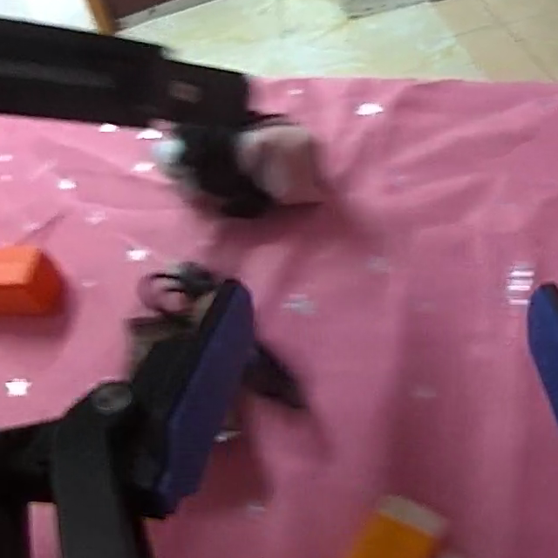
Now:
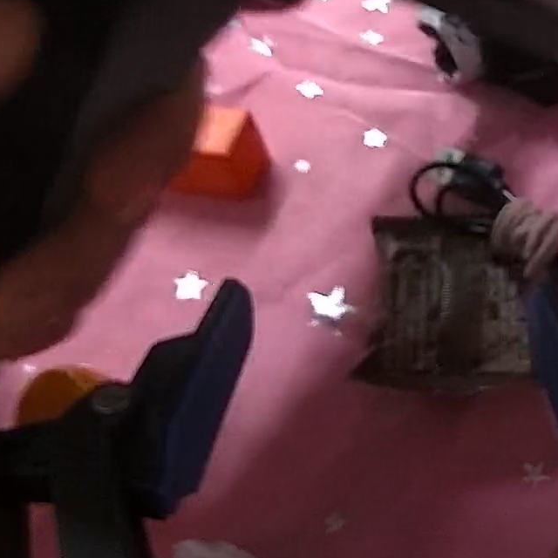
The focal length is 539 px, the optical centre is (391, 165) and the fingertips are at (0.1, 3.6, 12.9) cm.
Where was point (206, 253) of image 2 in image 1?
[24, 361]
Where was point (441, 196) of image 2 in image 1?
[164, 299]
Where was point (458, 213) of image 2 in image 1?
[178, 310]
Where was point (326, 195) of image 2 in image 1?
[108, 305]
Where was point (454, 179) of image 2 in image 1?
[169, 285]
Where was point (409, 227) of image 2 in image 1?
[150, 325]
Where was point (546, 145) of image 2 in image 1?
[264, 243]
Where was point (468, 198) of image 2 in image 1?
[188, 297]
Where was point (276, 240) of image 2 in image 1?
[75, 345]
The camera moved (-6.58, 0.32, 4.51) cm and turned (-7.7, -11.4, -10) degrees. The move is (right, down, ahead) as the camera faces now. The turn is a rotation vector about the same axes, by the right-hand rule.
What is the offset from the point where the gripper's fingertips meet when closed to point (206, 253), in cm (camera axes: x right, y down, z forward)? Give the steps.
Same point in image 1: (24, 361)
Lens distortion: too large to triangulate
Depth ≈ 17.8 cm
Right of the camera ≈ -6.4 cm
Down from the camera ≈ 3.1 cm
Offset = (right, down, depth) - fingertips = (-6.4, 3.1, 17.8) - (0.1, 3.6, 12.9) = (-6.5, -0.5, 4.9) cm
Would closing now pinch that exact spot? no
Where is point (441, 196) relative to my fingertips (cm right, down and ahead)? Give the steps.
Same point in image 1: (164, 299)
Lens distortion: too large to triangulate
Depth ≈ 16.5 cm
Right of the camera = (x - centre x) · depth / focal length = (441 - 391) · 16.5 / 539 = 1.5 cm
Down from the camera = (y - centre y) · depth / focal length = (196 - 165) · 16.5 / 539 = 0.9 cm
Offset = (right, down, depth) - fingertips = (1.5, 0.9, 16.5) - (0.1, 3.6, 12.9) = (1.4, -2.7, 3.6) cm
Would closing now pinch that exact spot? no
